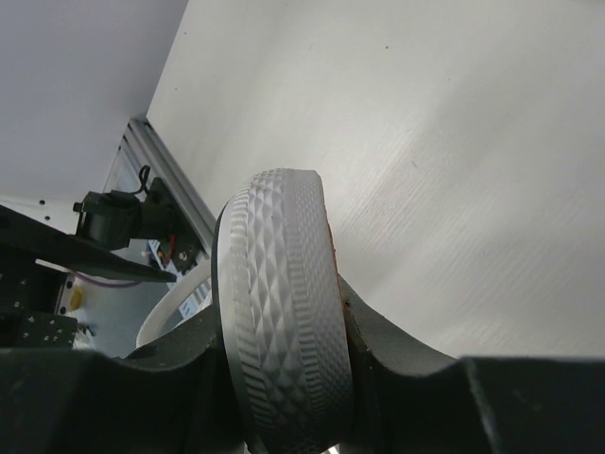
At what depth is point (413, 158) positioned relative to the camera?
1.133 feet

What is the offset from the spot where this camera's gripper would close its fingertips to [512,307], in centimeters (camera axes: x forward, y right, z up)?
(13.3, 16.5, -4.0)

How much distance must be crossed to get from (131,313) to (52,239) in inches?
21.30

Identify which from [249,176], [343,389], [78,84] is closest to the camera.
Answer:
[343,389]

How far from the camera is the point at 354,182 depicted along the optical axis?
388mm

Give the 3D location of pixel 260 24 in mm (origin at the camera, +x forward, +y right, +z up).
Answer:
(511, -58, 286)

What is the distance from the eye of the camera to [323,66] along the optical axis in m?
0.427

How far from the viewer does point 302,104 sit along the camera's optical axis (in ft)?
1.466

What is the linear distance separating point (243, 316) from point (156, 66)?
81.8 centimetres

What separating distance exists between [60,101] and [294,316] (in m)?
0.823

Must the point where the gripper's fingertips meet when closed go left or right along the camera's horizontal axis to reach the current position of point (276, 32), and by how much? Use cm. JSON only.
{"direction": "left", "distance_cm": 3.1}

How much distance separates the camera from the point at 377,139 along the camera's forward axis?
0.373 metres

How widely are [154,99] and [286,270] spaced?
75.9 cm

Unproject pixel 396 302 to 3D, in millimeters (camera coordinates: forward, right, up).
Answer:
(349, 89, -68)

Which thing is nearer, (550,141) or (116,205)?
(550,141)

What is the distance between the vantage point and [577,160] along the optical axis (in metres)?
0.259

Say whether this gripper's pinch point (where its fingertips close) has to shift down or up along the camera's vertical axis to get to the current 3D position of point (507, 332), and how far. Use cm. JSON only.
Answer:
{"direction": "down", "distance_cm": 5.9}

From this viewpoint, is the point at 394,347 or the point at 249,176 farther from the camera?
the point at 249,176

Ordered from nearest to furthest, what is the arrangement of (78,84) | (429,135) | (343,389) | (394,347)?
(343,389), (394,347), (429,135), (78,84)

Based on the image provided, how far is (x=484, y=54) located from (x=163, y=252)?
21.79 inches

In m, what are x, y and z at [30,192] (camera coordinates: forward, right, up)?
(0.776, -0.576, 0.080)

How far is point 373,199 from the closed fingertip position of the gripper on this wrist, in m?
0.241

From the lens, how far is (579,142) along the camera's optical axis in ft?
0.848

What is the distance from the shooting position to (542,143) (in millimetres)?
275

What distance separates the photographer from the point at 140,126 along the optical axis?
2.547ft

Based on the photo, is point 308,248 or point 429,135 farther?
point 429,135

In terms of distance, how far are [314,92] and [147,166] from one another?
409mm
